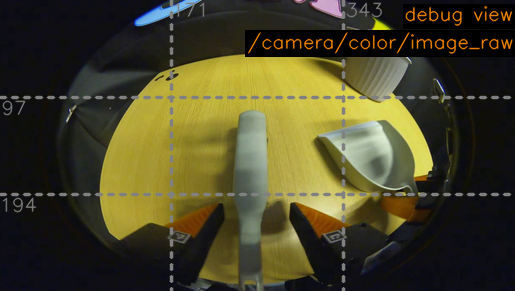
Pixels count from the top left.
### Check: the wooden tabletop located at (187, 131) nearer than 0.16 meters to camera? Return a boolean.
False

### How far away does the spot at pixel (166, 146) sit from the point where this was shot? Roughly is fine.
0.21 meters

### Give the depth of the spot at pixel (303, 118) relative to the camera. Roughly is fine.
0.23 meters

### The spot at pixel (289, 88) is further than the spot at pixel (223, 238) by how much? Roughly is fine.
0.15 meters

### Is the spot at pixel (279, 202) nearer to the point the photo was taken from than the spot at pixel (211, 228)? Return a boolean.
False

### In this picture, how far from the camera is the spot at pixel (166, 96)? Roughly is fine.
0.29 meters

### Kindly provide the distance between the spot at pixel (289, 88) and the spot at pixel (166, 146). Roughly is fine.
0.30 meters

